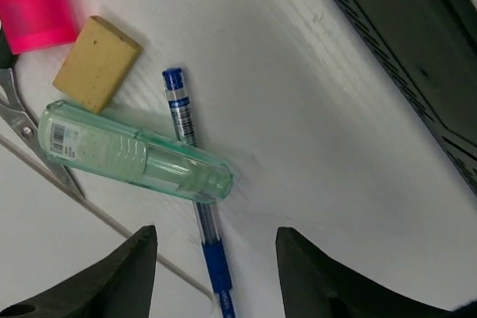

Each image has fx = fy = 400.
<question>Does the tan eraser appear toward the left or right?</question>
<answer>left</answer>
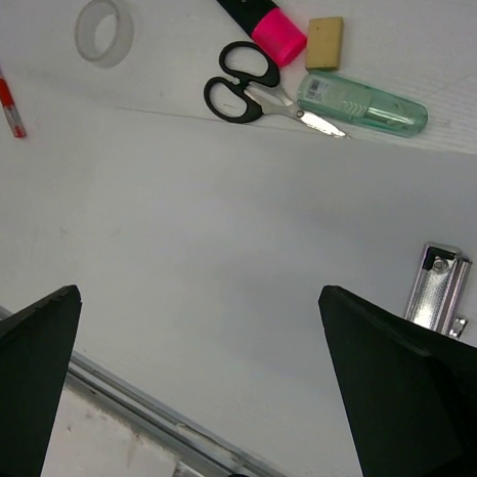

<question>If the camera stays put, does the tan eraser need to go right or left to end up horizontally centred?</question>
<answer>left</answer>
